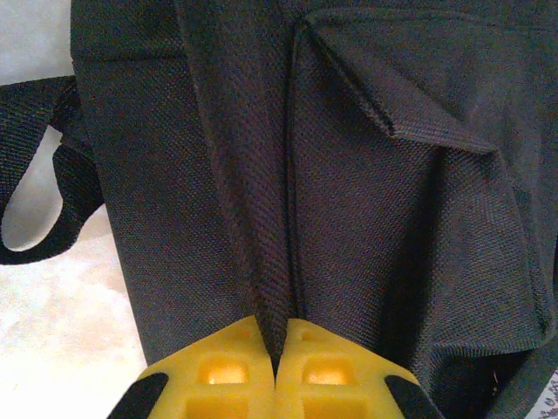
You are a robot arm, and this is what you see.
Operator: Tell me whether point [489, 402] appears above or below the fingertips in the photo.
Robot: Below.
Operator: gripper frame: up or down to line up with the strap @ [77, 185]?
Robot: Up.
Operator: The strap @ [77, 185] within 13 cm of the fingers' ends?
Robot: Yes.
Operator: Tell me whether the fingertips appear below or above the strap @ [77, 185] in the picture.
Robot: Below.
